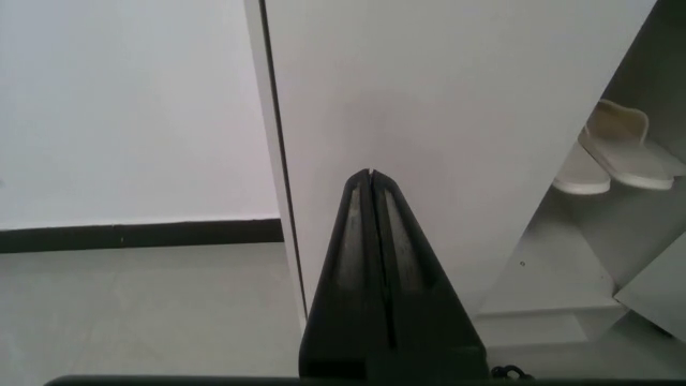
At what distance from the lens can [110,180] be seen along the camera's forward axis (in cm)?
60.2

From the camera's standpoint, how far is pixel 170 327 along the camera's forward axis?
60.5cm

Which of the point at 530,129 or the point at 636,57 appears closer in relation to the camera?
the point at 530,129

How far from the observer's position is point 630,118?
1.396 ft

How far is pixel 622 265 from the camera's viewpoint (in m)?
0.497

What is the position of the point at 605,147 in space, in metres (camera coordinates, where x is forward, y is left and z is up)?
(0.404, -0.306, 0.057)

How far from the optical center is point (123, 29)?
0.439m

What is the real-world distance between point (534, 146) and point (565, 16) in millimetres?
94

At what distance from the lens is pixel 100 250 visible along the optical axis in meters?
0.708

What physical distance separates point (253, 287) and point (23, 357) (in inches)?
14.86

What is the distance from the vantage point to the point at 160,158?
1.886 feet

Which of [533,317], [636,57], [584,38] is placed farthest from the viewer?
[533,317]

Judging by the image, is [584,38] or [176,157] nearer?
[584,38]

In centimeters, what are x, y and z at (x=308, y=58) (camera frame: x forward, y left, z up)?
(20.6, 1.9, 8.1)

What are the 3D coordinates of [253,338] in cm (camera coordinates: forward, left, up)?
(59.4, 14.8, -23.9)

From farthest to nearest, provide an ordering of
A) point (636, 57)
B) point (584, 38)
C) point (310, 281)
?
1. point (636, 57)
2. point (310, 281)
3. point (584, 38)

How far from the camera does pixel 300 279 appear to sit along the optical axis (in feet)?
1.199

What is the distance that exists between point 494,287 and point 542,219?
176 millimetres

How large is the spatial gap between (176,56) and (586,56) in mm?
456

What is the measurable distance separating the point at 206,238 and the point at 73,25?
0.403 metres

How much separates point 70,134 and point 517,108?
2.017 ft

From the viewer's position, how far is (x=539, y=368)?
1.860 feet

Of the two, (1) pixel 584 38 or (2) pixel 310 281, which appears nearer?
(1) pixel 584 38
